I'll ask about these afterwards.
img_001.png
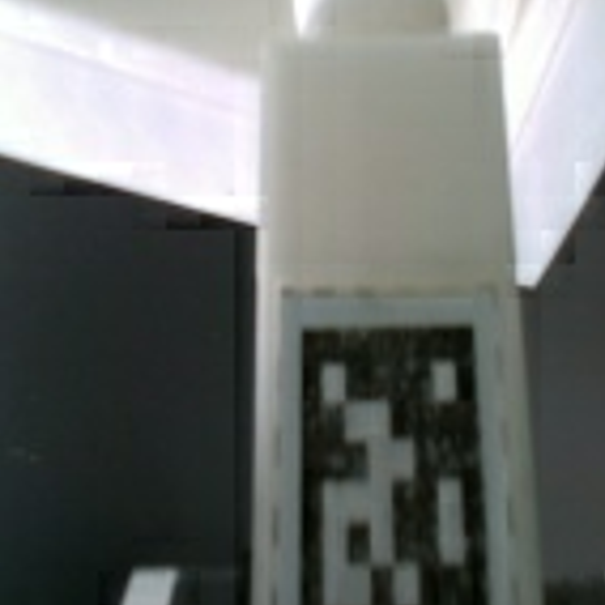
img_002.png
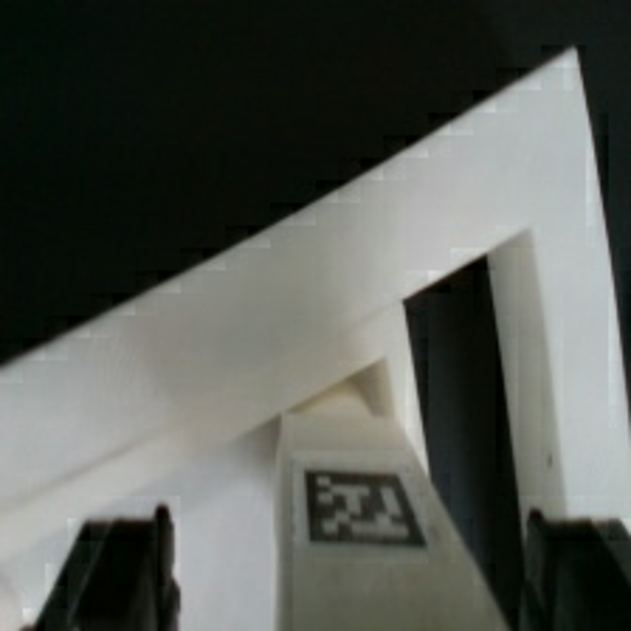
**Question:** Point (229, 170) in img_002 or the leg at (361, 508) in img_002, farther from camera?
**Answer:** Point (229, 170) in img_002

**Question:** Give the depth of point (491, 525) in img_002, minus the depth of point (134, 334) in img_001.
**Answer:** -3.2 inches

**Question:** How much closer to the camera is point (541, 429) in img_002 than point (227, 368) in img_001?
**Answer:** 4.4 inches

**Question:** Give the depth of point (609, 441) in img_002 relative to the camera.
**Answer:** 4.7 inches

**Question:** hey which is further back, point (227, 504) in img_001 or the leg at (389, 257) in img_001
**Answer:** Point (227, 504) in img_001

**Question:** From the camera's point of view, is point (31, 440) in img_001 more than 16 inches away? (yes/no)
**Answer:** No

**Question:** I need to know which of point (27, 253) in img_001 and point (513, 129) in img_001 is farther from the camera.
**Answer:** Point (27, 253) in img_001

